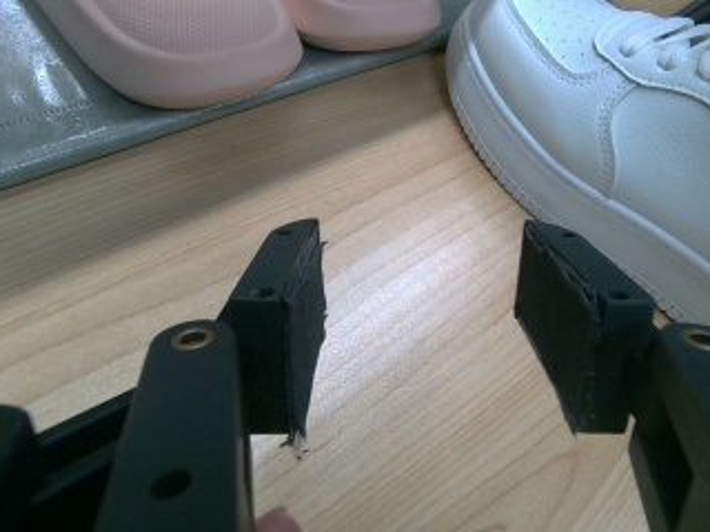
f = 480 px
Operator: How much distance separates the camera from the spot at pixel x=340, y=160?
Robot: Around 220 mm.
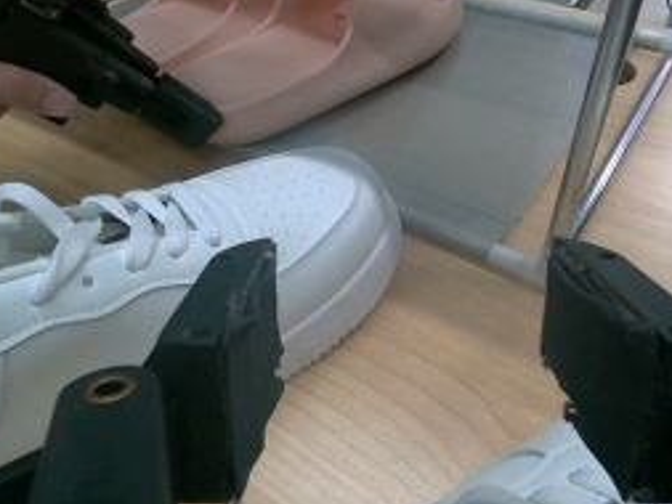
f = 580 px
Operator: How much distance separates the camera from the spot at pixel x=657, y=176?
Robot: Around 322 mm.
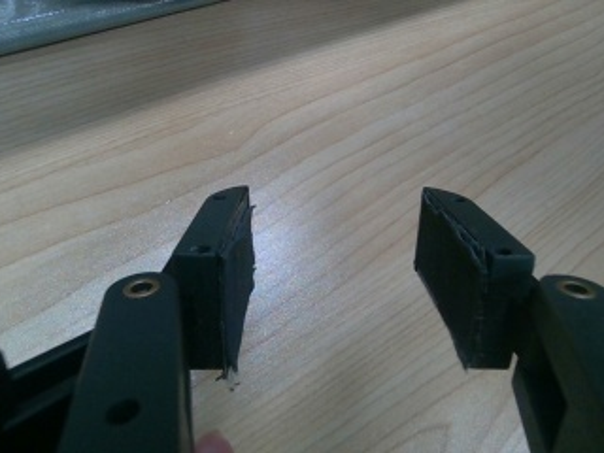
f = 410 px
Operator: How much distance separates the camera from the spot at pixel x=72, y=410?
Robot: Around 51 mm.
